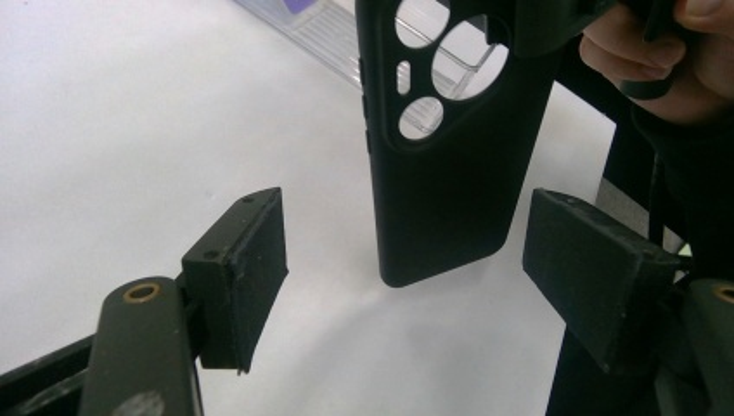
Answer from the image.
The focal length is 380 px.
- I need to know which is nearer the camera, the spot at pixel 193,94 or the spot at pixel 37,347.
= spot at pixel 37,347
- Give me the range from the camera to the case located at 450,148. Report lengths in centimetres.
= 15.0
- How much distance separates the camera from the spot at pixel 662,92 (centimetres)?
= 20.0
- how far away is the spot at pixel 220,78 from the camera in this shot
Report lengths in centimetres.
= 28.8
